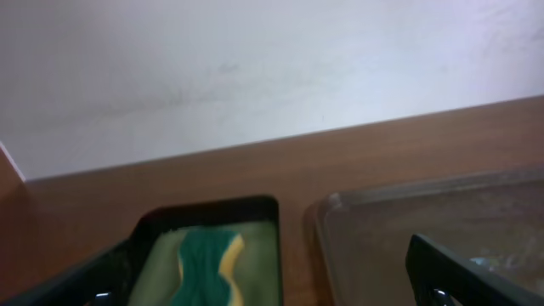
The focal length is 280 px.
**How far does the sponge near (210, 246) lie from the point of view of this shot? Report lengths in mm.**
310 millimeters

**For alignment with the sponge near (210, 246), what lateral step should the arm take? Report lengths in mm.**
71 millimeters to the left

